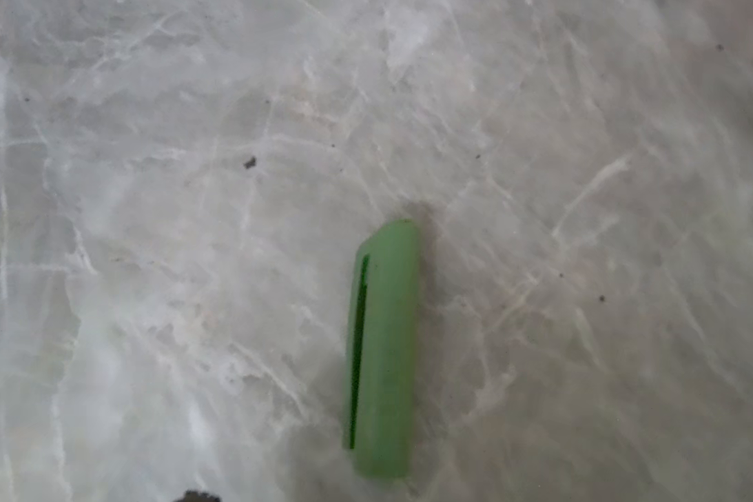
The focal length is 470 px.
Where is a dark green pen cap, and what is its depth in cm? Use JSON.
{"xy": [384, 352], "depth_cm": 11.4}
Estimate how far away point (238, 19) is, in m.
0.146
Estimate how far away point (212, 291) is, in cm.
13.1
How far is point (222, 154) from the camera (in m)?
0.138
